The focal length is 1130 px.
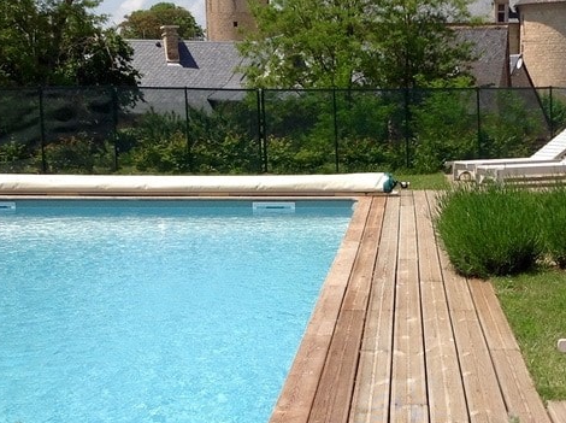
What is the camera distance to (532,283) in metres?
7.42

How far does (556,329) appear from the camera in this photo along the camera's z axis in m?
5.86

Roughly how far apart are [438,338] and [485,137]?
1299cm

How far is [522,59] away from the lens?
164ft

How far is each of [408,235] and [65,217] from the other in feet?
20.1

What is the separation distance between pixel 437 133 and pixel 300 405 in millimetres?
14242

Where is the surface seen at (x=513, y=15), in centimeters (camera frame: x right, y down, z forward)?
(1212, -1032, 5961)

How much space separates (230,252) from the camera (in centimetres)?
1173

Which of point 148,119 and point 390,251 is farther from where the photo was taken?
point 148,119

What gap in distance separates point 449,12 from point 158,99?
56.0ft

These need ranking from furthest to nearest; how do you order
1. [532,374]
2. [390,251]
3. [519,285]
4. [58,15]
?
1. [58,15]
2. [390,251]
3. [519,285]
4. [532,374]

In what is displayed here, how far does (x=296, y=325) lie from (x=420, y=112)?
11022 mm

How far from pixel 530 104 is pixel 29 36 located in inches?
494

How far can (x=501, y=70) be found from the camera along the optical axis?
3891 cm

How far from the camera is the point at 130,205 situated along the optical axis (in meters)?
15.5

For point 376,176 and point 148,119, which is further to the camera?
point 148,119

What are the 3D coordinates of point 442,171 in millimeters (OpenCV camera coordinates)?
(2596, -653, 18387)

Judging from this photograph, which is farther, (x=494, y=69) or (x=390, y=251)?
(x=494, y=69)

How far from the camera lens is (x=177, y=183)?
1585 cm

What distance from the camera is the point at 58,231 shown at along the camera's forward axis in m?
13.9

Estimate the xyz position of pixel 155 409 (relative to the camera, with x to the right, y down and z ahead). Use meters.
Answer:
(-0.68, 1.06, 6.10)

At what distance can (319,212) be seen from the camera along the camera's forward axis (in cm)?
1454

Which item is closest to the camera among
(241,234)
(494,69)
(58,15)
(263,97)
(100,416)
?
(100,416)
